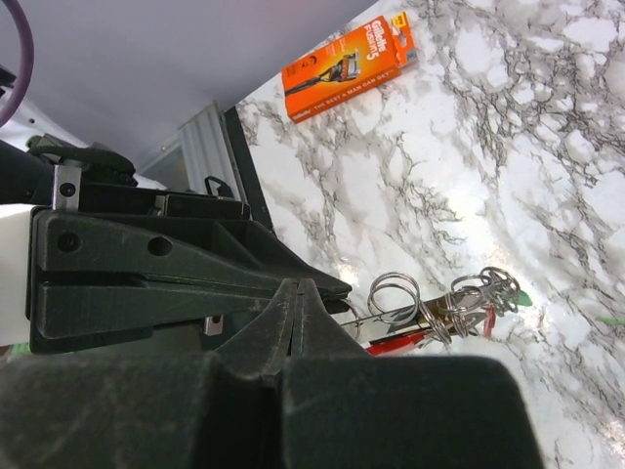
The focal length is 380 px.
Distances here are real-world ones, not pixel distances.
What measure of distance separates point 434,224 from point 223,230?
1.046 ft

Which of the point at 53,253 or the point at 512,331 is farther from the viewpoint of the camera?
the point at 512,331

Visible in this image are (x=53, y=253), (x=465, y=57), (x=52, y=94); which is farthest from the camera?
(x=52, y=94)

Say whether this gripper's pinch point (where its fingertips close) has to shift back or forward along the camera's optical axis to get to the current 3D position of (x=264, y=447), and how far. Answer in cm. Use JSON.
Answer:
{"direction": "back", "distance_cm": 9.1}

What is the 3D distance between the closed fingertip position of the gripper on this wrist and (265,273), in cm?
2.0

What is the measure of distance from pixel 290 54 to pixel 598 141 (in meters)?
0.49

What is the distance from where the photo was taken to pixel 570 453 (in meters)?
0.33

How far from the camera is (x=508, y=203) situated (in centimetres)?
41.9

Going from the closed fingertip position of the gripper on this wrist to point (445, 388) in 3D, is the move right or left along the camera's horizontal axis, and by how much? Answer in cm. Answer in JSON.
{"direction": "right", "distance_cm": 1.7}

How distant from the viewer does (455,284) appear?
1.374ft

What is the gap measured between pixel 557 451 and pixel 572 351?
0.09 m

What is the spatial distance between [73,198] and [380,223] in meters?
0.37

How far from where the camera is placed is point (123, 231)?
0.501 feet

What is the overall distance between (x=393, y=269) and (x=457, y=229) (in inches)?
3.41

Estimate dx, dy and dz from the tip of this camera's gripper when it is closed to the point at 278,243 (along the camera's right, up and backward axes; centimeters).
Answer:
(-1.3, 1.6, -4.9)

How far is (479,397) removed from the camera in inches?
1.22

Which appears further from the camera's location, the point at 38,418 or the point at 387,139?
the point at 387,139

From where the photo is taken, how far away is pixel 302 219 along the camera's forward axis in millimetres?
542

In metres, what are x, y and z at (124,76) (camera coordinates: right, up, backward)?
(-0.313, 0.263, -0.624)

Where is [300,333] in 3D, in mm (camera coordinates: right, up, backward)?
(-3, -23, -90)

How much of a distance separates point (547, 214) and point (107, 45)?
2.110ft

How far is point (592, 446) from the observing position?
0.33 meters

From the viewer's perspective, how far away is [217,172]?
0.65m

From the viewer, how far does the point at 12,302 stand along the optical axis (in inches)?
5.99

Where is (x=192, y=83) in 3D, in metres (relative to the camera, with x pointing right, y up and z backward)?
(-0.215, 0.269, -0.669)

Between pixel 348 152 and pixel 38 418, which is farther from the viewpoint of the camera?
pixel 348 152

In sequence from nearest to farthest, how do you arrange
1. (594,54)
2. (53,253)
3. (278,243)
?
(53,253), (278,243), (594,54)
